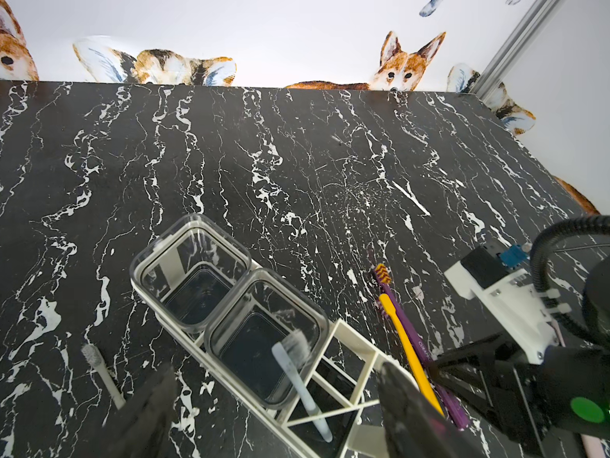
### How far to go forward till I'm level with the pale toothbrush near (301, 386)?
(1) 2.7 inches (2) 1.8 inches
2

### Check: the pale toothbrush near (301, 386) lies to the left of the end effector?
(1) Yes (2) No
2

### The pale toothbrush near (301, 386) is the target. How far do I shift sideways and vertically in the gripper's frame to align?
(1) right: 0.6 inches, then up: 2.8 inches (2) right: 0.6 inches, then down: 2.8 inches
2

